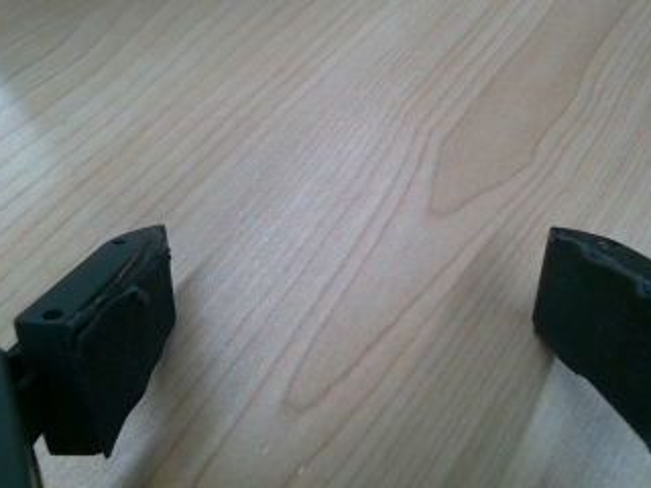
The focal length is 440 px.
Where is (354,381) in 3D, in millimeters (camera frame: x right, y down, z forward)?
(6, 29, 94)

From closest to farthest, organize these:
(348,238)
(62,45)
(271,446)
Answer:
(271,446)
(348,238)
(62,45)

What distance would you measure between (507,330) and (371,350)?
0.102 ft

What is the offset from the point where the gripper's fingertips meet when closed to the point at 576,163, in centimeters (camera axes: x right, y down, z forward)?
(6.2, -2.4, 0.9)

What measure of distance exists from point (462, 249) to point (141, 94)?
0.10 m

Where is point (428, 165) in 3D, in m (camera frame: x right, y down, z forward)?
(0.027, -0.021, 0.119)

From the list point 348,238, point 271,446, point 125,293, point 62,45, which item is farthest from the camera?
point 62,45

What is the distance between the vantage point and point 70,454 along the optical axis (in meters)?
0.06

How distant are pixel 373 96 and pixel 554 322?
7.8 centimetres

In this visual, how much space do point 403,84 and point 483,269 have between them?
0.06 metres

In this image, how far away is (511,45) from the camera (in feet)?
0.46

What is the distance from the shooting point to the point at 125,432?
0.288 feet

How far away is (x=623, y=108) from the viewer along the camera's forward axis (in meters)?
0.13

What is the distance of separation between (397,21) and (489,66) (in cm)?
3.3

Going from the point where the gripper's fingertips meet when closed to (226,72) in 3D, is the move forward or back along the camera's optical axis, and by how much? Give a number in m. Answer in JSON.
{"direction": "forward", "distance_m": 0.021}

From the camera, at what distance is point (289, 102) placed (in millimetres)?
128

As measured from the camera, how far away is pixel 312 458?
8.7cm

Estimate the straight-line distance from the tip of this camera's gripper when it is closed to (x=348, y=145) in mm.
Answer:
31

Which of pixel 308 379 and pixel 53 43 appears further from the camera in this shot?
pixel 53 43

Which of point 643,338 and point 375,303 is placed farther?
point 375,303

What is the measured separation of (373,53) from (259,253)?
7.6 cm

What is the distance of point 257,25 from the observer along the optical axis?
5.62 inches

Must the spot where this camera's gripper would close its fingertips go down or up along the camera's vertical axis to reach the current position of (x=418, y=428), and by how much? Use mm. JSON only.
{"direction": "down", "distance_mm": 35}

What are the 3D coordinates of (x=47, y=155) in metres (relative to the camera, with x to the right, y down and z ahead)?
(-0.076, -0.024, 0.117)

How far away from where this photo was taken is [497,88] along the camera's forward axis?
133mm

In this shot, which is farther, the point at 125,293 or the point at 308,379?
the point at 308,379

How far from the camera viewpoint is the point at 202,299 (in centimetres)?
10.1
